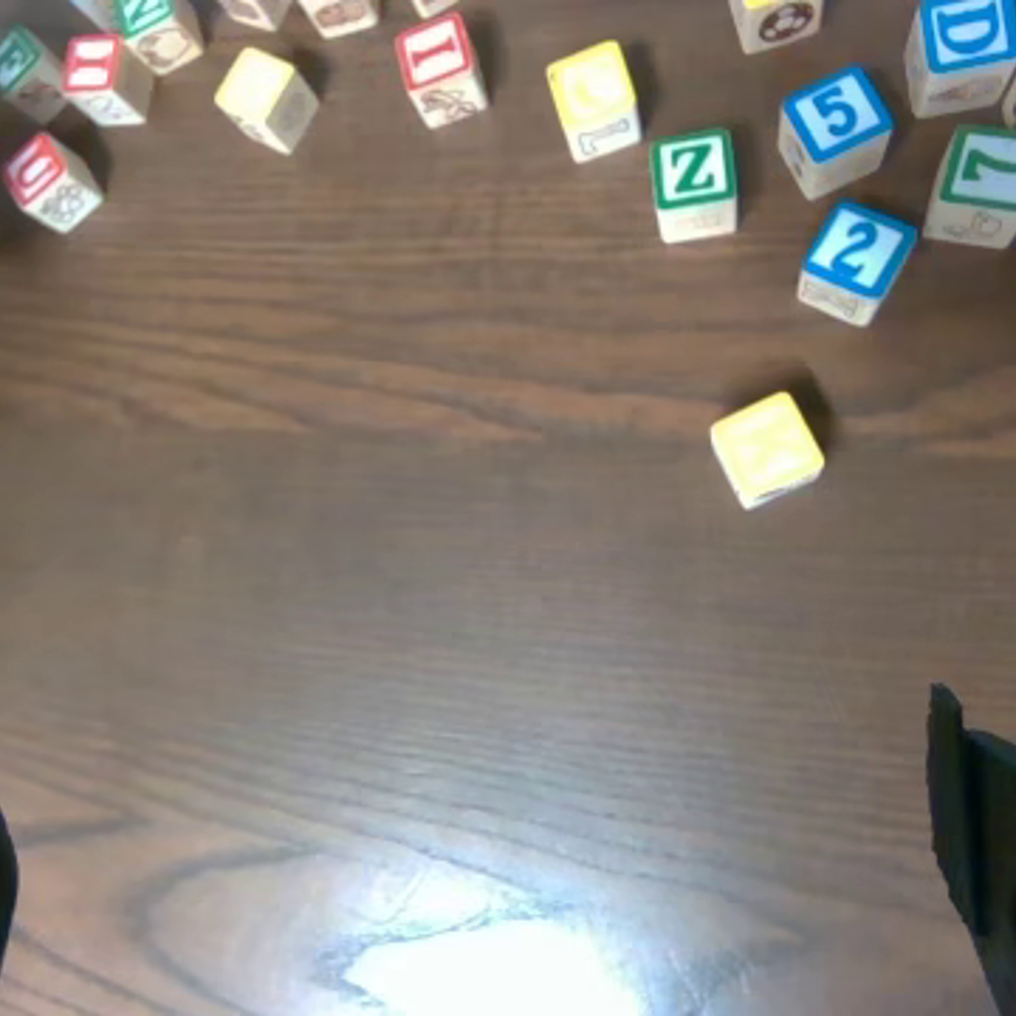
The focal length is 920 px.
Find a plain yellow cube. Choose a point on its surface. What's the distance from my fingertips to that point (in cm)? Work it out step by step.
Where the fingertips would meet: at (440, 839), depth ≈ 9.5 cm
Plain yellow cube: at (763, 438), depth ≈ 32.6 cm
Forward = object depth - fingertip depth = 32.6 - 9.5 = 23.1 cm
Right of the fingertips ≈ 11.4 cm
Down from the fingertips ≈ -5.8 cm
Total distance = √(forward² + right² + down²) = √(23.1² + 11.4² + (-5.8)²) = 26.4 cm
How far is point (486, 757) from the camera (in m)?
0.368
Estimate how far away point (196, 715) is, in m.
0.409
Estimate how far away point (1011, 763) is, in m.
0.083
